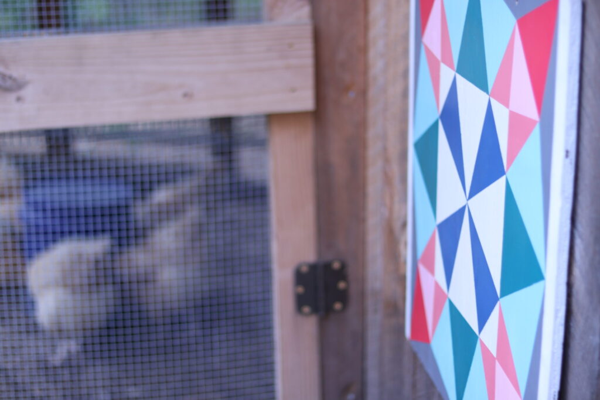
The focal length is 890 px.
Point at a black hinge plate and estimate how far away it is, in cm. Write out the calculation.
Pixel: (321, 287)
Edges: (300, 313), (343, 261)
Size in the image = √((343 - 300)² + (313 - 261)²) = 67 px
Actual size ≈ 9.5 cm
Depth = focal length · actual size / size in the image = 890 · 9.5 / 67 = 126.2 cm
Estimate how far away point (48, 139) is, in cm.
119.6
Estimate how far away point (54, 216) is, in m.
1.242
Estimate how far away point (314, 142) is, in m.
1.232
